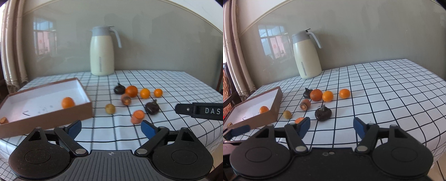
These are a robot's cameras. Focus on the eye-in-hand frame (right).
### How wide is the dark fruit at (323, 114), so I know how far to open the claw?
~3.9 cm

